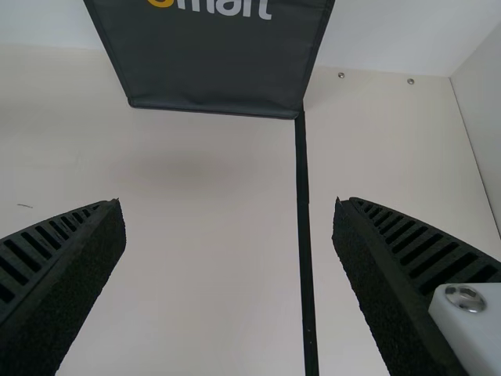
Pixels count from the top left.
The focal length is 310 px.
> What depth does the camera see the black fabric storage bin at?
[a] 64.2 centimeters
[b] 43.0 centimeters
b
